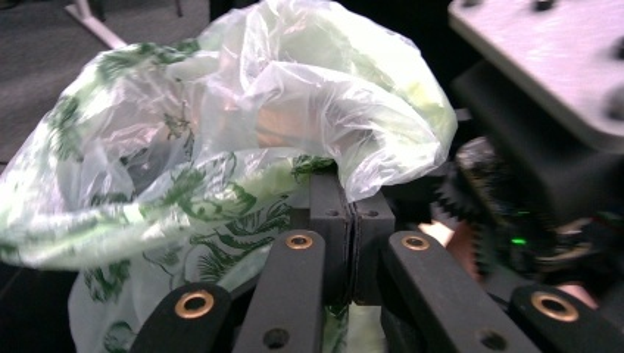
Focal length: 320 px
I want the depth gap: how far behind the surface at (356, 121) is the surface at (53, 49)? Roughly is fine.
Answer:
By about 1.4 metres.
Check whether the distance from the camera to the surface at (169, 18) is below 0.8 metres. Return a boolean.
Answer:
false
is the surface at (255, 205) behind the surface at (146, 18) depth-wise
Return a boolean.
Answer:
false
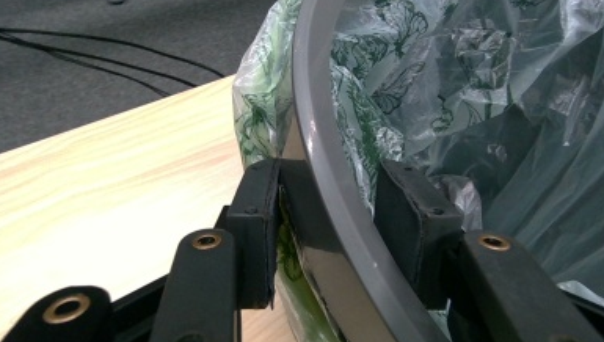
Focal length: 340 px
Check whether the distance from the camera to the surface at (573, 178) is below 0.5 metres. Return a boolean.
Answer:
true
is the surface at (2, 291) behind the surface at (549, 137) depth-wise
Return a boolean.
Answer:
true
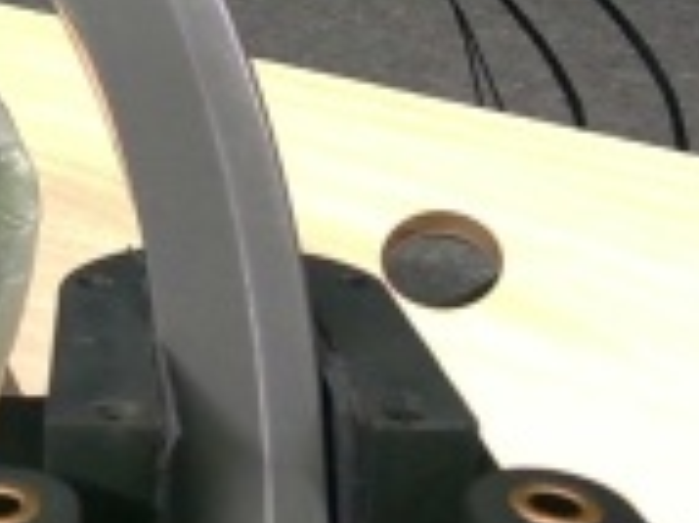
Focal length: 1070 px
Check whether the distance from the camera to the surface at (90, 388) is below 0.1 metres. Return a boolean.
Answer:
true
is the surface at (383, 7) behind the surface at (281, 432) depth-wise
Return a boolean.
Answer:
true
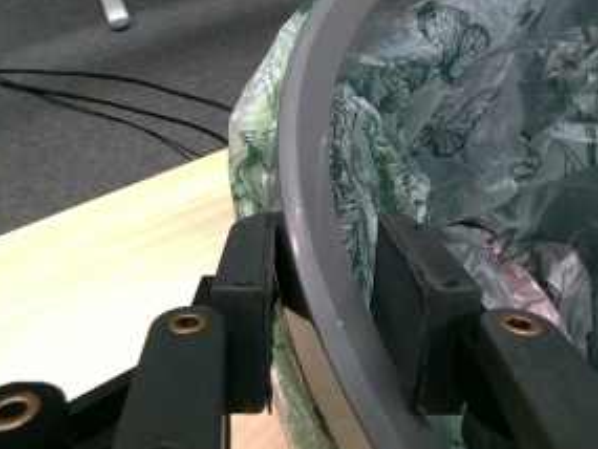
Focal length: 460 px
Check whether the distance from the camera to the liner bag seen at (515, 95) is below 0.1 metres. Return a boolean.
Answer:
false
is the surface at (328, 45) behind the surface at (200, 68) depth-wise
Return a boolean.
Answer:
false
